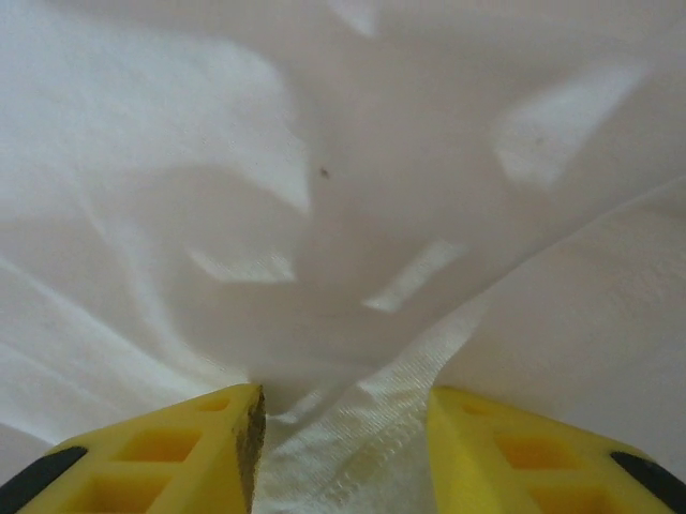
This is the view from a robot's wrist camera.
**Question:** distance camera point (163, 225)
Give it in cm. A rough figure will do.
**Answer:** 11 cm.

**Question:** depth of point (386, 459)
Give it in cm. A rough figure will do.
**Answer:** 10 cm.

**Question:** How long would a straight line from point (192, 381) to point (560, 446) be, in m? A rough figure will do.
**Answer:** 0.09 m.

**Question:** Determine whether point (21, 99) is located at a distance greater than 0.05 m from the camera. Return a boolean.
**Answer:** True

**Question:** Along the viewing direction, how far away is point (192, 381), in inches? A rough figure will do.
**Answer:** 4 in.

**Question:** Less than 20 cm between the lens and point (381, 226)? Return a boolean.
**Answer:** True

